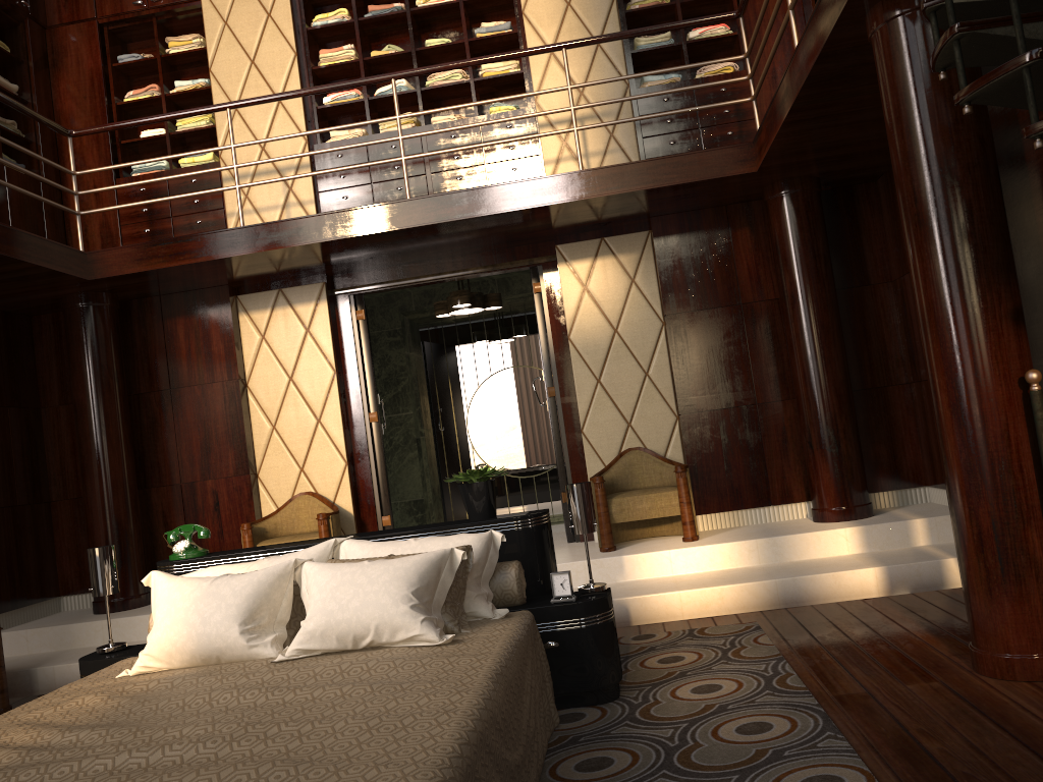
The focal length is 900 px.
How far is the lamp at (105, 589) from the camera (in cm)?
340.1
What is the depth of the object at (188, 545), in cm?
363.6
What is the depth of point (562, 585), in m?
3.123
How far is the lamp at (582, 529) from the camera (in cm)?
326.2
